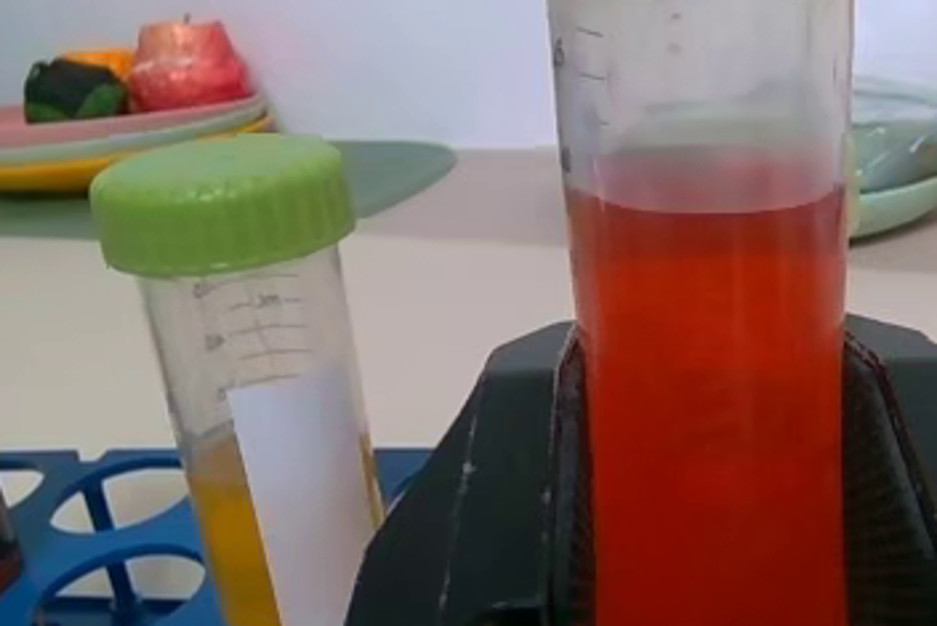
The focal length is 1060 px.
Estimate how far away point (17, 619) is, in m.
0.16
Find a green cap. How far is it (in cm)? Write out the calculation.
Pixel: (208, 206)
Edges: (99, 229), (345, 180)
Span in pixels = √((345 − 99)² + (229 − 180)²) = 251 px
Actual span ≈ 3.1 cm
Depth = focal length × actual span / span in pixels = 1060 × 3.1 / 251 = 13.1 cm
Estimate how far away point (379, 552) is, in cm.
6.9
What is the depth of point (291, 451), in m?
0.14
